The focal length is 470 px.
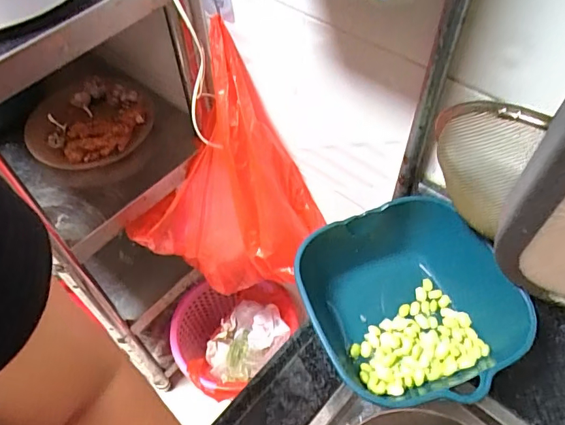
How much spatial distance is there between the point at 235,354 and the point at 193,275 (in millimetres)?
215

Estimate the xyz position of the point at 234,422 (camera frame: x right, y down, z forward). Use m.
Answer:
(-0.045, 0.195, 0.430)

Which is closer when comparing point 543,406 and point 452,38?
point 452,38

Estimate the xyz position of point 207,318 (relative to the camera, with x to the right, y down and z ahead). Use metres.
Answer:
(-0.181, 0.254, 1.118)

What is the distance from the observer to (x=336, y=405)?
0.439m

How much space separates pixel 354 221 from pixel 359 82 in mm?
162

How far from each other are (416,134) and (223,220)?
1.142 ft

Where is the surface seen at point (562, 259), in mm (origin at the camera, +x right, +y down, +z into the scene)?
(80, 14, 139)

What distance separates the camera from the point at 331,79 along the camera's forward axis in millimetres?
559

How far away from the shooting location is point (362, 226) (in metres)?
0.479

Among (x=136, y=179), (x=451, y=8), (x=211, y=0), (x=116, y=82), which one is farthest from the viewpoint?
(x=116, y=82)

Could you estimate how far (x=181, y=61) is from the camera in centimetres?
71.7

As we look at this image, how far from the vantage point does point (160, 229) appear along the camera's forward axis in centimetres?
73.4

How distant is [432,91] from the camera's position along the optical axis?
1.424 feet

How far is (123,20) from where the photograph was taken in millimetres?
543

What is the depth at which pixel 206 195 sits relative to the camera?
2.323 ft

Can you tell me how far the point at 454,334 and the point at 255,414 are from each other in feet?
0.676

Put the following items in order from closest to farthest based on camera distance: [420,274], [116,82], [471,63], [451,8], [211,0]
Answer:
[451,8] → [471,63] → [420,274] → [211,0] → [116,82]

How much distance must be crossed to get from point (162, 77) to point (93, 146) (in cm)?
17.7

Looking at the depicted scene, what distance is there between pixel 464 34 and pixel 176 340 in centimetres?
88.7

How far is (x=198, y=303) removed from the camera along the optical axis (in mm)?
1091

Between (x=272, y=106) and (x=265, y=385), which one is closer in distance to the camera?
(x=265, y=385)

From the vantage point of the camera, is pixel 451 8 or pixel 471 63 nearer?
pixel 451 8
